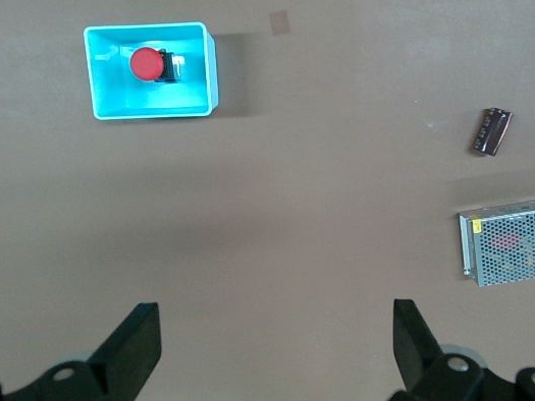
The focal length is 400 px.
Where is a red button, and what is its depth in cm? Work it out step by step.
Pixel: (148, 65)
Edge pixels: (130, 64), (163, 64)
Apparent size = 163 - 130 = 33 px
Actual size: about 3.7 cm
Distance from the camera = focal length * actual size / apparent size = 400 * 3.7 / 33 = 44.8 cm
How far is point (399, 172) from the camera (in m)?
0.555
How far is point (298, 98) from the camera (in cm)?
53.8
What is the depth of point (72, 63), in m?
0.532
